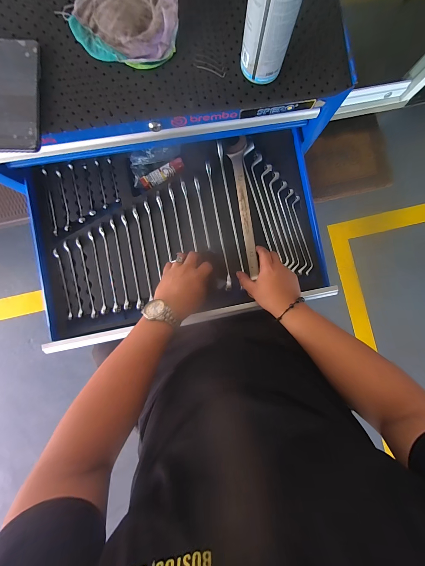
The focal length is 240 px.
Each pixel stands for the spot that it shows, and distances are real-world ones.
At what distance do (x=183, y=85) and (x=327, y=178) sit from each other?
125.1 cm

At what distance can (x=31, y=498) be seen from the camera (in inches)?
11.40

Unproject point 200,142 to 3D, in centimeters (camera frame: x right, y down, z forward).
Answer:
(-2.2, -30.1, 49.6)

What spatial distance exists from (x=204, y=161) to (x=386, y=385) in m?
0.51

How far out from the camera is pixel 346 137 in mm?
1254

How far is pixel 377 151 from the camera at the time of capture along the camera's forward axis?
4.080 feet

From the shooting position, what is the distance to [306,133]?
0.49 metres

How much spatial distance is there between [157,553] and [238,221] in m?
0.48

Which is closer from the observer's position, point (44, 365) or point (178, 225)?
point (178, 225)

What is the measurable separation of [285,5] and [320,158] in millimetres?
1275

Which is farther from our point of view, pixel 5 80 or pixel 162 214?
pixel 162 214

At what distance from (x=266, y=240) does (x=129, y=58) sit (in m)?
0.38

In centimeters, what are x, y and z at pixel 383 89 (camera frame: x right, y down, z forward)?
(93.1, -105.8, 117.5)

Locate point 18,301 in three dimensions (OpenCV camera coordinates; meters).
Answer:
(-1.016, 0.086, 1.377)

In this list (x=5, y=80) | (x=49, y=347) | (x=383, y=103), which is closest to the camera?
(x=5, y=80)

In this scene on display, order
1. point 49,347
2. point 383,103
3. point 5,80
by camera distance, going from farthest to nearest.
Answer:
point 383,103
point 49,347
point 5,80

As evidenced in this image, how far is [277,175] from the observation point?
0.52 m

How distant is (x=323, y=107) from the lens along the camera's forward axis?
0.43m

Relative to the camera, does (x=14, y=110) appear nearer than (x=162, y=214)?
Yes

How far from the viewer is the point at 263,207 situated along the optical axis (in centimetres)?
52.3

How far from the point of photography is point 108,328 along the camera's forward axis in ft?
1.77

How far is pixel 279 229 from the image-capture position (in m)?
0.53

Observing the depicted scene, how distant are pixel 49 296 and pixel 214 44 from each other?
0.55 metres
